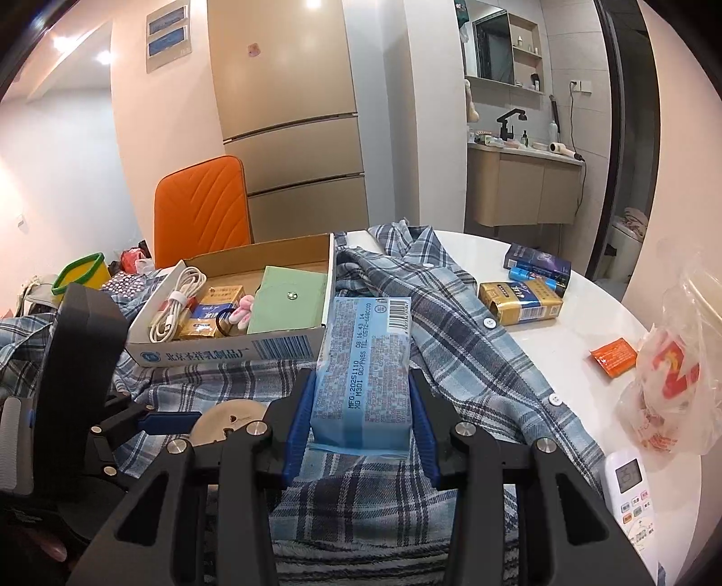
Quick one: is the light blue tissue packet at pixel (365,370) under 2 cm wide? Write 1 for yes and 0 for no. 0
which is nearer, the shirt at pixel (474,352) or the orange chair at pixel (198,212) the shirt
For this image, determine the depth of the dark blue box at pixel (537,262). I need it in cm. about 31.2 cm
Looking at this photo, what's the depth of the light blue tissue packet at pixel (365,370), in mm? about 111 mm
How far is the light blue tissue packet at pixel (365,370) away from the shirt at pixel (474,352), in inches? about 4.7 in
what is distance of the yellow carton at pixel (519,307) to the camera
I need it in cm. about 23.8 cm
